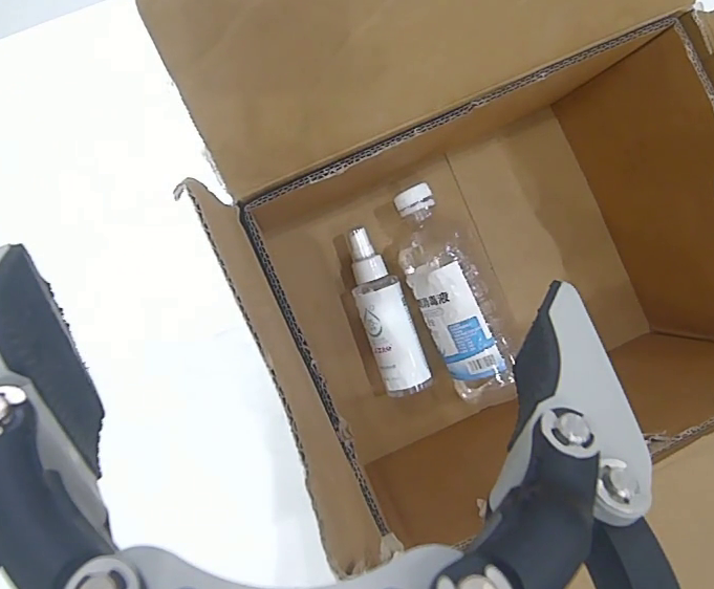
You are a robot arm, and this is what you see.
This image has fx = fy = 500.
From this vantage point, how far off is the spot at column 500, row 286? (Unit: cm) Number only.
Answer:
45.7
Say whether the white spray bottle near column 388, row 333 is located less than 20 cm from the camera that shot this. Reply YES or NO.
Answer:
NO
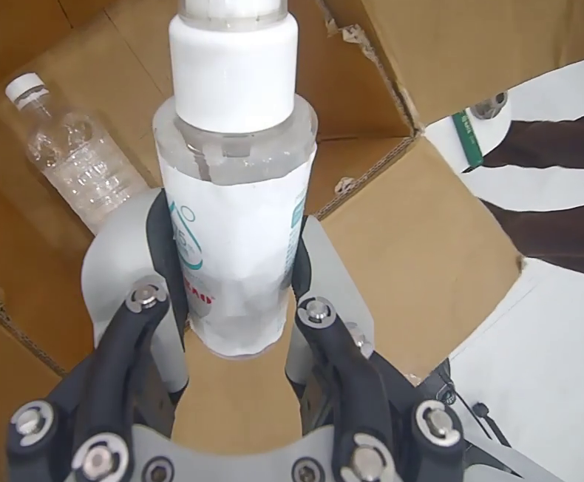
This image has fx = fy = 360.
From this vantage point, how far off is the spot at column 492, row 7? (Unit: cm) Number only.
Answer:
20.7
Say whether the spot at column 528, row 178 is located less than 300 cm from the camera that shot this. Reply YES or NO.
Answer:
YES
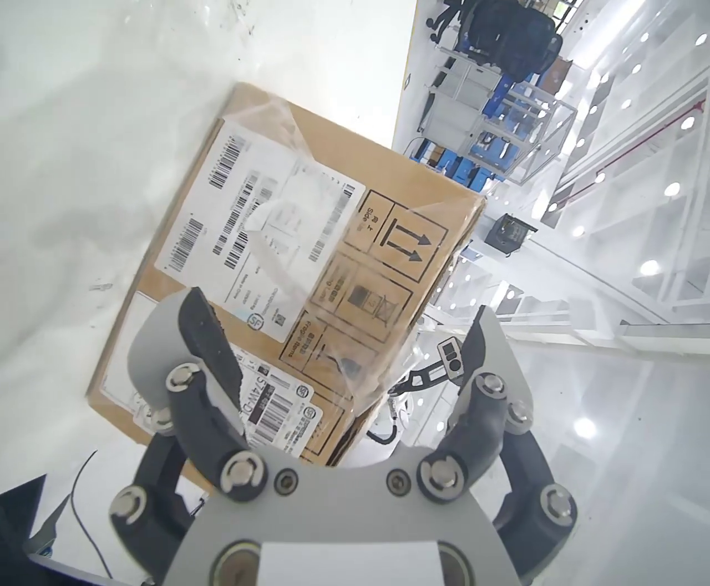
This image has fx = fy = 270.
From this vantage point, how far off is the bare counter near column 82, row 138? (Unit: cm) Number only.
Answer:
10.1
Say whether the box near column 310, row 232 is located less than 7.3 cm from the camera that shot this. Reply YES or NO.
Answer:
NO
